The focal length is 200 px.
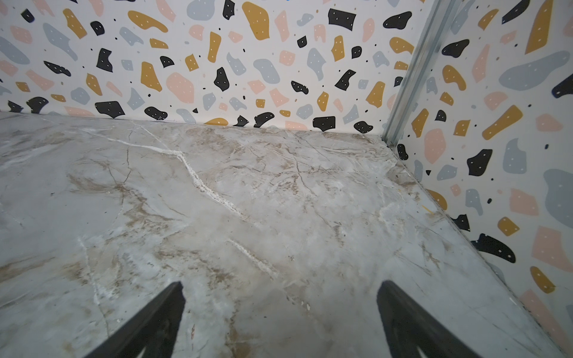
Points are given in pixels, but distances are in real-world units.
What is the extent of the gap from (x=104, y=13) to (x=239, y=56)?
24.7 cm

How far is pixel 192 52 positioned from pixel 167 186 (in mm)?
274

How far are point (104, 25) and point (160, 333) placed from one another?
525 millimetres

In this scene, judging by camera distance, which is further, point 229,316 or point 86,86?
point 86,86

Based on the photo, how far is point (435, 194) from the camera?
14.89 inches

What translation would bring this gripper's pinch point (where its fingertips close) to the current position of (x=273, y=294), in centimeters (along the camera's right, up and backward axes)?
(-0.7, -5.3, -9.5)

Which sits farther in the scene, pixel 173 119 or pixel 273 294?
pixel 173 119

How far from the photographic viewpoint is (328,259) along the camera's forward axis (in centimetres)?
22.1

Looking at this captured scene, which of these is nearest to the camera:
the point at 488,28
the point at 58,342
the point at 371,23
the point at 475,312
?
the point at 58,342

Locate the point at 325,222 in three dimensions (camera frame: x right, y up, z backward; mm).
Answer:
(56, -56, -260)

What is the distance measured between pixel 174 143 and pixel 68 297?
25.3 centimetres

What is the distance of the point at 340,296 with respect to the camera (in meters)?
0.192

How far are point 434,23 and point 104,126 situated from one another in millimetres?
659

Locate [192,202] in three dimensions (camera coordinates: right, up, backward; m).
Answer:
(-0.120, -0.032, -0.268)

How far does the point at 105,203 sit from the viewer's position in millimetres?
256

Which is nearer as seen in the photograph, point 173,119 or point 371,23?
point 371,23

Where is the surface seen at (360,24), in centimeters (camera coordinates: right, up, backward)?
(15.1, 27.1, -38.3)

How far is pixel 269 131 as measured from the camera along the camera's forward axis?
0.443 meters

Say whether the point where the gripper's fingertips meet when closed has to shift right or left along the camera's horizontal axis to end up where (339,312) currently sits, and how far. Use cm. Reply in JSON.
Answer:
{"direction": "right", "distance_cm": 5.3}

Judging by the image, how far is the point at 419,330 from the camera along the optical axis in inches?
2.67

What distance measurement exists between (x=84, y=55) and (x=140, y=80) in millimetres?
102

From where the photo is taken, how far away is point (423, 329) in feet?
0.218

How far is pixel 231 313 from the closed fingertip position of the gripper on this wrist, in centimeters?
11.0

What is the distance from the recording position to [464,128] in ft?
1.081

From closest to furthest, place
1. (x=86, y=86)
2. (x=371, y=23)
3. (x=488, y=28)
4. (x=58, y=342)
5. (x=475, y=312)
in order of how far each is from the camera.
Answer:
(x=58, y=342)
(x=475, y=312)
(x=488, y=28)
(x=371, y=23)
(x=86, y=86)

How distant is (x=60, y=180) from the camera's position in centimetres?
28.0

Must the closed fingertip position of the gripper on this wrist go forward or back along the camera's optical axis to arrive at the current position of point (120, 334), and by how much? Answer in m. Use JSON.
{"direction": "back", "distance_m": 0.031}
